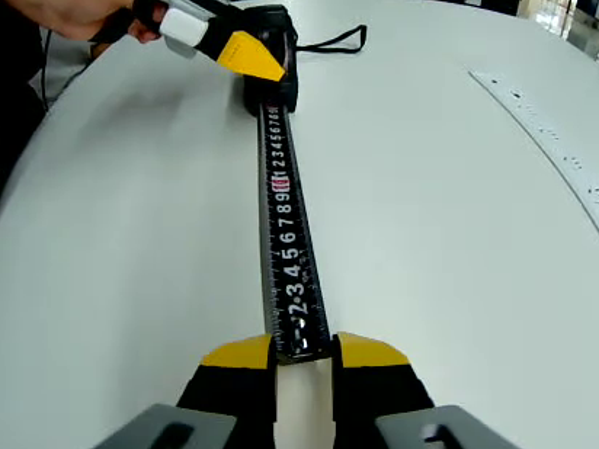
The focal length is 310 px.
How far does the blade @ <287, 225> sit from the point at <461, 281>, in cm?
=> About 10cm.
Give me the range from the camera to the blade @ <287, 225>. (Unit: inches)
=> About 6in.
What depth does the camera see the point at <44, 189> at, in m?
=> About 0.21m.
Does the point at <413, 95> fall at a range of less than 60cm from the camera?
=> Yep.
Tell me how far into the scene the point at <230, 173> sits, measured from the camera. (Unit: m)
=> About 0.21m.
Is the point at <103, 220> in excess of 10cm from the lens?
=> Yep.
